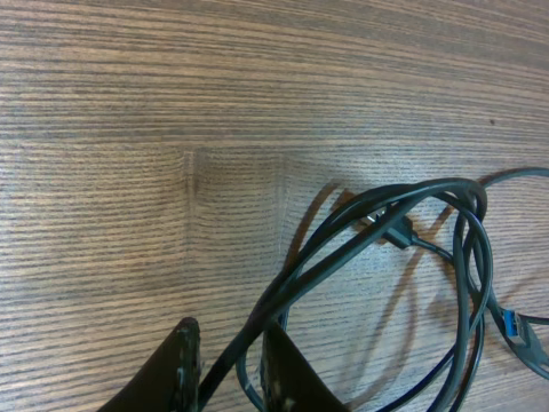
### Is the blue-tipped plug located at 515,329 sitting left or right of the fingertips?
right

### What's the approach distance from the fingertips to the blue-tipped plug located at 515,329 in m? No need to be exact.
0.08

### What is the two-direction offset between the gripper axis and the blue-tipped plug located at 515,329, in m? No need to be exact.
right 0.15, then down 0.07

